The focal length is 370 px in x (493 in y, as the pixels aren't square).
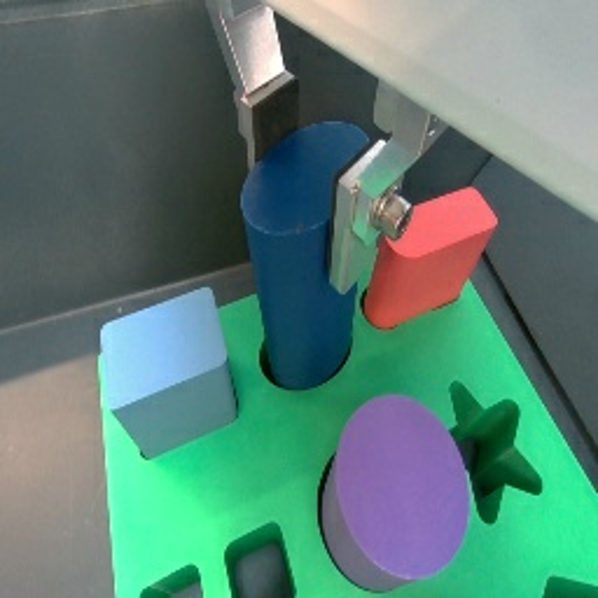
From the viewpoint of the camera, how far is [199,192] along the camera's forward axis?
263mm

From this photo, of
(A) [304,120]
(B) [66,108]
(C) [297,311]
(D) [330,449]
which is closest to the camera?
(C) [297,311]

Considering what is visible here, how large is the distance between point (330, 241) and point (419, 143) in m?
0.043

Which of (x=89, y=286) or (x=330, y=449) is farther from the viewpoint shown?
(x=89, y=286)

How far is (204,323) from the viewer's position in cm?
16.0

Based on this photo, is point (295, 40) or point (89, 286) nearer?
point (295, 40)

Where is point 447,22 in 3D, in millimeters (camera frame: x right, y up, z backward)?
(28, 38, -66)

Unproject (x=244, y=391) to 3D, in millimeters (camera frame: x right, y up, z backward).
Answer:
(-26, -38, -201)

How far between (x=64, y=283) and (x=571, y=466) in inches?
13.01

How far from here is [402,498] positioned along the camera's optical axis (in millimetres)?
132

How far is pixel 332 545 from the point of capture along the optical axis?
0.521ft

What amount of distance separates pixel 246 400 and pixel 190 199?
0.125 metres

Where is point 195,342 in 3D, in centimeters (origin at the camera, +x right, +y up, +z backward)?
(-4.2, -1.4, -15.6)

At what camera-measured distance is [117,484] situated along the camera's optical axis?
0.178 metres

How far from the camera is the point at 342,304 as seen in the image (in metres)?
0.167

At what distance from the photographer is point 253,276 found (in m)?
0.294

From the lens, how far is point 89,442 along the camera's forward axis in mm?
233

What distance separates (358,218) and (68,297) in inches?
9.62

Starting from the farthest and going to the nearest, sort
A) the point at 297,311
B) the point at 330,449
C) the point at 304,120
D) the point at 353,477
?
the point at 304,120 → the point at 330,449 → the point at 297,311 → the point at 353,477

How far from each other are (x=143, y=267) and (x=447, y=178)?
263 mm

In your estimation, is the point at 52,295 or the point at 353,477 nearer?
the point at 353,477

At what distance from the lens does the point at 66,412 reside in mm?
241

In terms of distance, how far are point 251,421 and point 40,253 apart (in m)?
0.177
